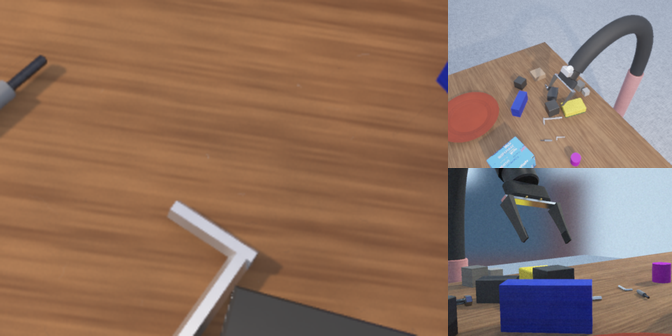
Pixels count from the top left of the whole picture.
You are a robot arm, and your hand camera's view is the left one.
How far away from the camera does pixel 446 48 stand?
12.45 inches

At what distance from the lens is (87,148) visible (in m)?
0.284

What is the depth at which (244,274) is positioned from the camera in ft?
0.877

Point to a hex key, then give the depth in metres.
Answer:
(181, 334), 0.249 metres

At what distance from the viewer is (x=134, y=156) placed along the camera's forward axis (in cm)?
28.4

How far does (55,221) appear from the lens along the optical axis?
0.270m

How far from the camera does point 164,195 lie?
0.912 feet

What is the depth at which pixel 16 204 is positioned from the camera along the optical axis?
0.892ft

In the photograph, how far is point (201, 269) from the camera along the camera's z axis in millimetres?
267
